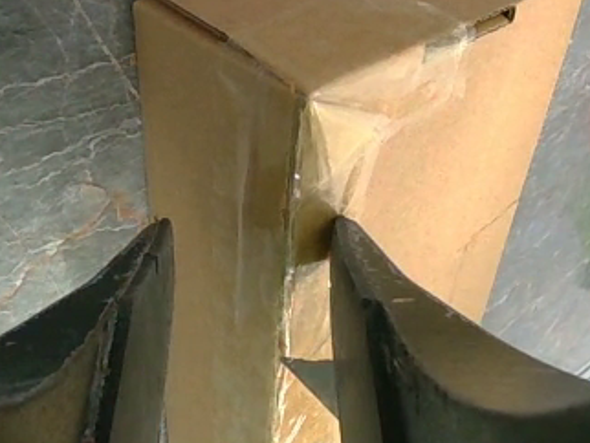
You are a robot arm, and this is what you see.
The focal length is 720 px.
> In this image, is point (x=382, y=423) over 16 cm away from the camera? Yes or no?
no
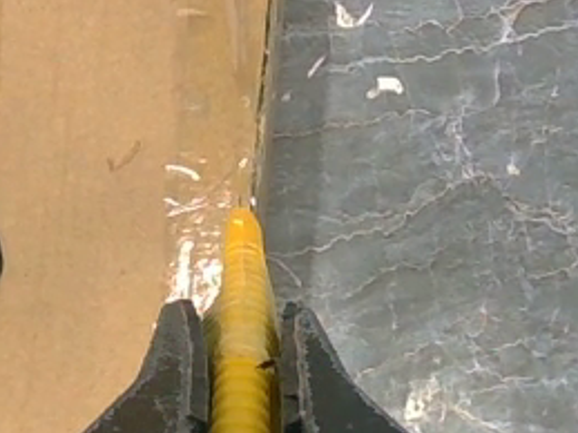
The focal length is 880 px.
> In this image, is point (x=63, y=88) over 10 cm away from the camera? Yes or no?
yes
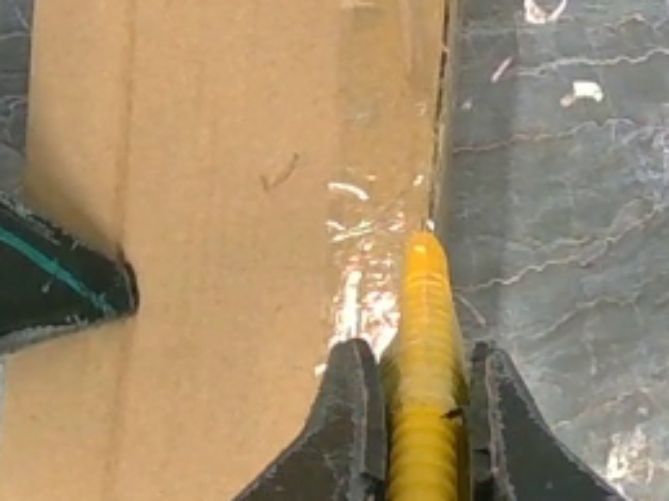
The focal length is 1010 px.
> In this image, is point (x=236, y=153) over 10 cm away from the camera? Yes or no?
yes
